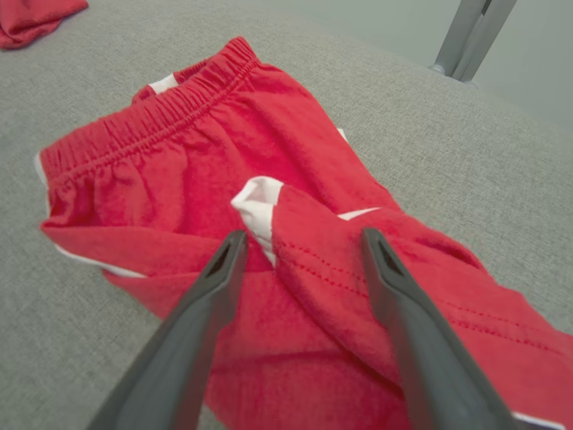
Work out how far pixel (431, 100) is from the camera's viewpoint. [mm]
243 mm.
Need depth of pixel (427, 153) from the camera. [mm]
198 mm.
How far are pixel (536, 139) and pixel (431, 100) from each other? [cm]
8.8 cm.
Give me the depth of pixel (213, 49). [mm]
261 mm.
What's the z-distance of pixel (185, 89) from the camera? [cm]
13.9 cm.
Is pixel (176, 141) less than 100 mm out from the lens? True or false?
False.
